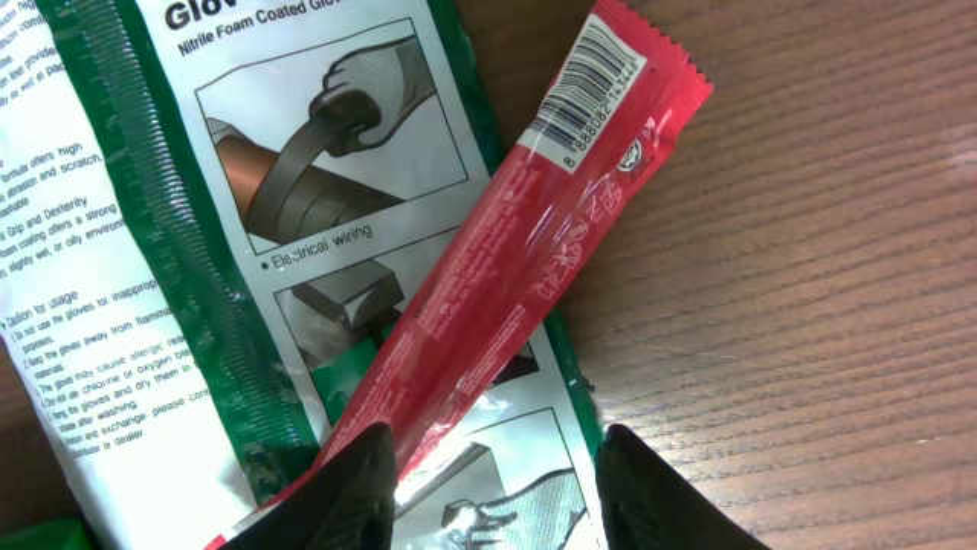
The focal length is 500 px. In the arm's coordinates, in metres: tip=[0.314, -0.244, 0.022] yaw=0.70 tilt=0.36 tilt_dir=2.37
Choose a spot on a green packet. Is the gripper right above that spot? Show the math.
Green packet: pixel (252, 152)
Where the gripper would land: (490, 414)
Gap right in the image: about -0.052 m
Gap up in the image: about 0.059 m
Image right, in the arm's axes = (cos(yaw), sin(yaw)) = (cos(0.70), sin(0.70)) = (0.765, 0.644)
Image up, in the arm's axes = (-sin(yaw), cos(yaw)) = (-0.644, 0.765)
Move = gap right * image right + gap up * image up = -0.052 * (0.765, 0.644) + 0.059 * (-0.644, 0.765) = (-0.078, 0.012) m
New position = tip + move = (0.314, -0.244) + (-0.078, 0.012) = (0.236, -0.232) m
Length of the move = sqrt((-0.078)^2 + 0.012^2) = 0.079 m
Lined up (within 0.02 m)? 0.079 >= 0.02, so no
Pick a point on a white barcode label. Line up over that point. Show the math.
White barcode label: pixel (599, 75)
Where the gripper would land: (490, 414)
Gap right in the image: about 0.022 m
Gap up in the image: about 0.074 m
Image right, in the arm's axes = (cos(yaw), sin(yaw)) = (cos(0.70), sin(0.70)) = (0.765, 0.644)
Image up, in the arm's axes = (-sin(yaw), cos(yaw)) = (-0.644, 0.765)
Move = gap right * image right + gap up * image up = 0.022 * (0.765, 0.644) + 0.074 * (-0.644, 0.765) = (-0.031, 0.071) m
New position = tip + move = (0.314, -0.244) + (-0.031, 0.071) = (0.283, -0.173) m
Length of the move = sqrt((-0.031)^2 + 0.071^2) = 0.077 m
Lined up before the move (within 0.02 m)? 0.077 >= 0.02, so no
